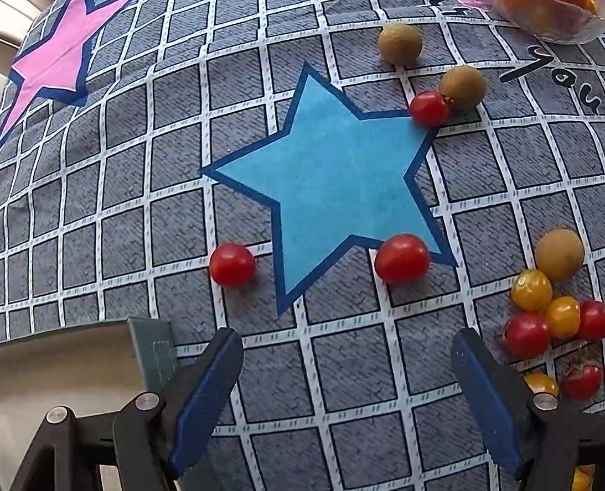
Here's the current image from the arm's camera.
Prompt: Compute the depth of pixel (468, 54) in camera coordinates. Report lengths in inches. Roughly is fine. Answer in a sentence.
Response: The z-distance from the camera to pixel (468, 54) is 7 in.

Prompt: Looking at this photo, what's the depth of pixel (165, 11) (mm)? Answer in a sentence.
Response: The range from the camera to pixel (165, 11) is 219 mm.

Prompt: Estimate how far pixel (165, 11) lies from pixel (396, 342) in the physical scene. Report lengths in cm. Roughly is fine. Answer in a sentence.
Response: The direct distance between pixel (396, 342) and pixel (165, 11) works out to 30 cm.

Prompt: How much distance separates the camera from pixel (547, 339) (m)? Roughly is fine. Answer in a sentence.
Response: The distance between the lens and pixel (547, 339) is 0.12 m.

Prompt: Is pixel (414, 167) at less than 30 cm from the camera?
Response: Yes.

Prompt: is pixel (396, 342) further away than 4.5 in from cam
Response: Yes.

